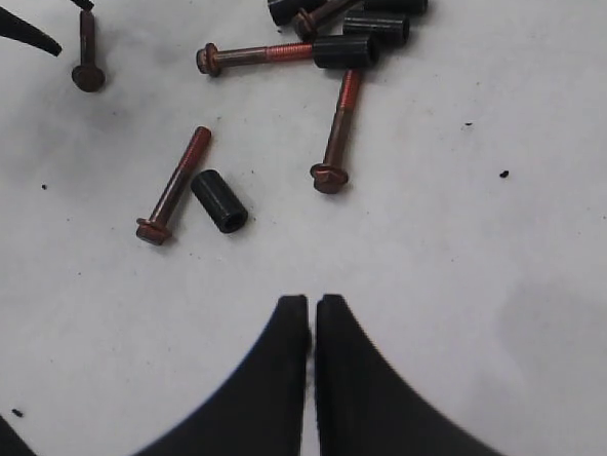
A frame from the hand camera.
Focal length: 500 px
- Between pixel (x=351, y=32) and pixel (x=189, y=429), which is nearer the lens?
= pixel (x=189, y=429)
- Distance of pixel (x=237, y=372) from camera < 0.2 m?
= yes
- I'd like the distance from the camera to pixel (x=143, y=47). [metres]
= 0.339
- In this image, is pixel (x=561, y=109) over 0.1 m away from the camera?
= yes
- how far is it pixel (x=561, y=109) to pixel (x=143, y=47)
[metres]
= 0.262
